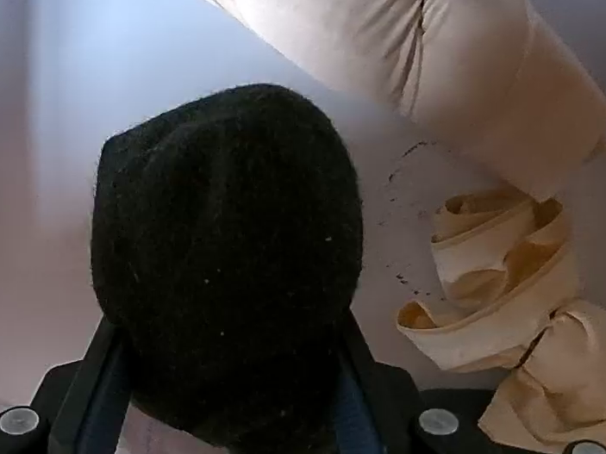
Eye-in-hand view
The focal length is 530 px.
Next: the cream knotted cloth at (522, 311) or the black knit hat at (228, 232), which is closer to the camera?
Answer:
That's the black knit hat.
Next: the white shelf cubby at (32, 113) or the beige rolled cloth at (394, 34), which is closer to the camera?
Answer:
That's the beige rolled cloth.
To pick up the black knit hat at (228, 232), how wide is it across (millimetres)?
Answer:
My estimate is 54 mm.
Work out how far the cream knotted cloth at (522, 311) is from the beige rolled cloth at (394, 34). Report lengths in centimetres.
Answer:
Somewhere around 10.4 cm.
